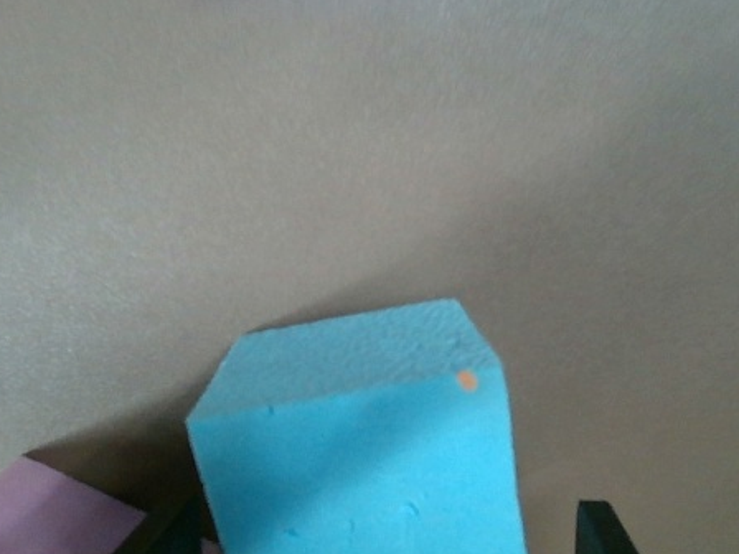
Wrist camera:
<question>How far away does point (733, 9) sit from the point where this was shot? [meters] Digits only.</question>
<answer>0.162</answer>
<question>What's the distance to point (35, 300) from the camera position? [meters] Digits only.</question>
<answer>0.171</answer>
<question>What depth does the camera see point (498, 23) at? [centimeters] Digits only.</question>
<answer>16.2</answer>
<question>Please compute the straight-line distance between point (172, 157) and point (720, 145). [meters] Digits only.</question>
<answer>0.146</answer>
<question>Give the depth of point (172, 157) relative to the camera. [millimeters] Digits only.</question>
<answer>166</answer>
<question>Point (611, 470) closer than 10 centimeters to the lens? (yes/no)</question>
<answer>No.</answer>
